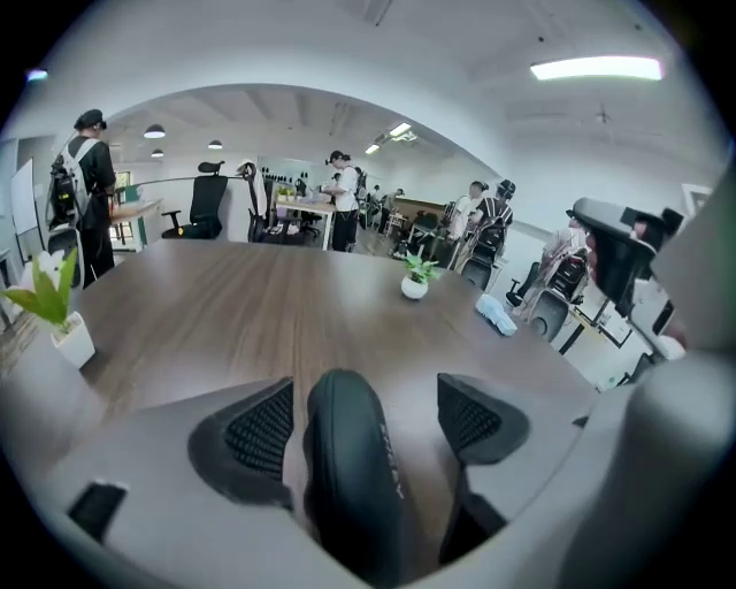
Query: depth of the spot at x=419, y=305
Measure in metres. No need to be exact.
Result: 0.38
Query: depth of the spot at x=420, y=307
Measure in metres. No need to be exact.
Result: 0.38
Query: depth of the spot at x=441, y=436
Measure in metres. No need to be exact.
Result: 0.14
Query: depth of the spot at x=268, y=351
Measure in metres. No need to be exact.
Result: 0.19
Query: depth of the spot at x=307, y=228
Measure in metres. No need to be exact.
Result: 3.71
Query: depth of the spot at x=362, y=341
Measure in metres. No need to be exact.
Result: 0.25
